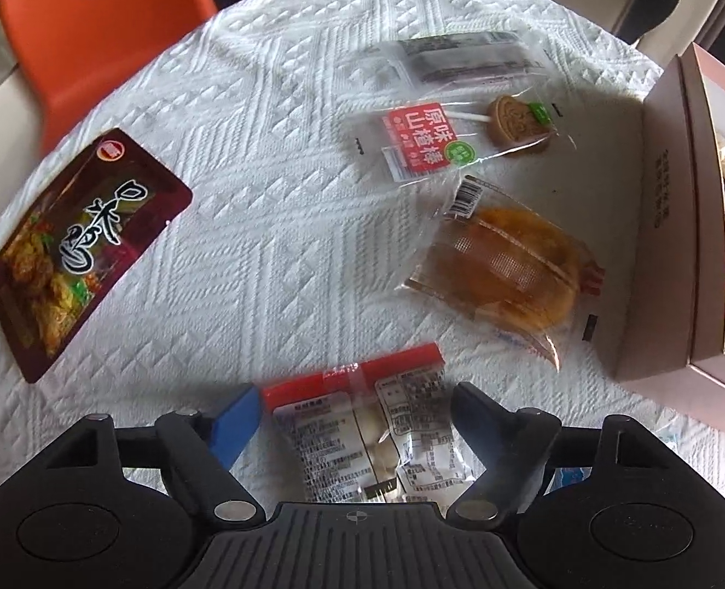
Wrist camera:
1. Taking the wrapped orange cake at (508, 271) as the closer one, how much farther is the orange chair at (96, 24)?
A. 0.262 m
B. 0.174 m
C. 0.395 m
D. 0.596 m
A
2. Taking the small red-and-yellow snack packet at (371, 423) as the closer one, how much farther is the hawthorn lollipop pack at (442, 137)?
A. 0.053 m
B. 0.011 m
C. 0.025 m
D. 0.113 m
A
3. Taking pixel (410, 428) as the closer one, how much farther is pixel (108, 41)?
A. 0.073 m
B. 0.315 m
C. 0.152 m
B
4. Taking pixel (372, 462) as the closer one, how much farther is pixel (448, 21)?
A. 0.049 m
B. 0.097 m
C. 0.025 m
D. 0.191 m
B
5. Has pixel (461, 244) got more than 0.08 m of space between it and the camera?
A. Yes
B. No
A
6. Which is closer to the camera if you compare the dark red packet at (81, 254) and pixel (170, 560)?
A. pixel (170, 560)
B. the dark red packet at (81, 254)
A
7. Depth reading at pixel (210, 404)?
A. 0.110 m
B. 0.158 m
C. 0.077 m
B
